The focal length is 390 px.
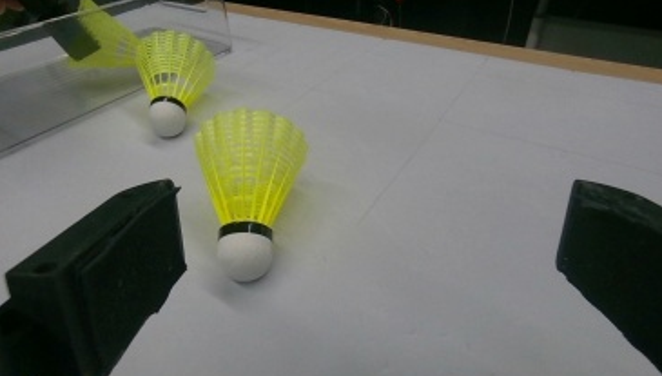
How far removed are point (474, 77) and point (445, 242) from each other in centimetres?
21.2

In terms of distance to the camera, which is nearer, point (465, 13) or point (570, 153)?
point (570, 153)

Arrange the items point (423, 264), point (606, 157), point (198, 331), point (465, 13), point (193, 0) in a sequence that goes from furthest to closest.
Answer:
1. point (465, 13)
2. point (193, 0)
3. point (606, 157)
4. point (423, 264)
5. point (198, 331)

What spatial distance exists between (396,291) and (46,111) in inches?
11.56

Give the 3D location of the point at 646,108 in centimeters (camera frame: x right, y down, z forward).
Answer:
(25.5, -6.5, 31.2)

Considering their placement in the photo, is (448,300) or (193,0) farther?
(193,0)

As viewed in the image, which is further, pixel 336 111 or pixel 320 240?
pixel 336 111

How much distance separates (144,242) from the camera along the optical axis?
72 millimetres

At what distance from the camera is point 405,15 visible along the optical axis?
1.50 m

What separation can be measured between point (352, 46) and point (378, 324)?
1.102ft

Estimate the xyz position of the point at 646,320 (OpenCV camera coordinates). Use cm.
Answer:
(5.9, 2.5, 7.2)

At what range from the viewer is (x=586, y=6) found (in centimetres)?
116.8

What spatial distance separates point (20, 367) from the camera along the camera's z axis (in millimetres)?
54

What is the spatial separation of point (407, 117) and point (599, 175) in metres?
0.14

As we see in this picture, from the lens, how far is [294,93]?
347 mm

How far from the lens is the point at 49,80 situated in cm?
29.4

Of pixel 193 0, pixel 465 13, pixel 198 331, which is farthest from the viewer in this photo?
pixel 465 13

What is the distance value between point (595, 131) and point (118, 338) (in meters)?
0.33

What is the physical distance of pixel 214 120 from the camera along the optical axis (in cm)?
22.0

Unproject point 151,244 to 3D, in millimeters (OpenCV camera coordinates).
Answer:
(-34, 11, 74)

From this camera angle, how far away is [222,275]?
0.646ft

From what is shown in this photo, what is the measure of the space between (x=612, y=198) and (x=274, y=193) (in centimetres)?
14.9

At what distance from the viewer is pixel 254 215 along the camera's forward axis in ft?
0.62
